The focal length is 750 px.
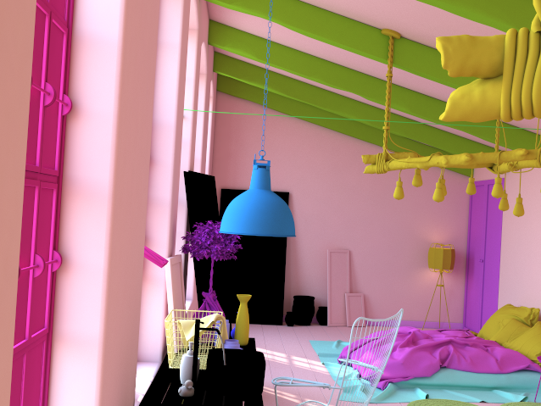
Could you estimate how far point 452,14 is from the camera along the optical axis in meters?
6.10

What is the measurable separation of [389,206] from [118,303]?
10.0 meters

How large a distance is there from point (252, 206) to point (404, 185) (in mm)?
8334

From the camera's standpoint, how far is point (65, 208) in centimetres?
297

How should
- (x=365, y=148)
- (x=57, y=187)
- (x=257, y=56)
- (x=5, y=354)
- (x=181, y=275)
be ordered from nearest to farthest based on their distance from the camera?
(x=5, y=354) < (x=57, y=187) < (x=181, y=275) < (x=257, y=56) < (x=365, y=148)

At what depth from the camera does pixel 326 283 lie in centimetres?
1283

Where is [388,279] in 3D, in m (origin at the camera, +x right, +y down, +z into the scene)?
(2.04, 1.32, 12.88)

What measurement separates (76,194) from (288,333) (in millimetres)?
8891

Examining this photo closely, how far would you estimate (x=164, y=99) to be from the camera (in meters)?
5.58

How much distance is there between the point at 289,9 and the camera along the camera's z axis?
712cm

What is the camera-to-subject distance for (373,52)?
7.15m

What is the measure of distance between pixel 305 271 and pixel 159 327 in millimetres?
7396

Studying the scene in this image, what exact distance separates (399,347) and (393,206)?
4655 millimetres

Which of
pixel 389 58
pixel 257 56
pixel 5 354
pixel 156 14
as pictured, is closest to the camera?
pixel 5 354

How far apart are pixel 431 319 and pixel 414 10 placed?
7.69 meters

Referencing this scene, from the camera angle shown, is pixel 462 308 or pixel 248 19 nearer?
pixel 248 19

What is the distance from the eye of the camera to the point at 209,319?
4885 mm

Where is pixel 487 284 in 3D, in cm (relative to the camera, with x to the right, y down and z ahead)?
(346, 130, 1184)

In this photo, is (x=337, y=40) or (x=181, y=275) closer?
(x=181, y=275)

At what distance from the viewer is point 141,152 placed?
369 cm

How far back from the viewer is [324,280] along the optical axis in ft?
42.1

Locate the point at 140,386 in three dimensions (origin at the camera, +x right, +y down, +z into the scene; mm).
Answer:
(-818, 1155, 4804)

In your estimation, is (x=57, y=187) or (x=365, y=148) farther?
(x=365, y=148)
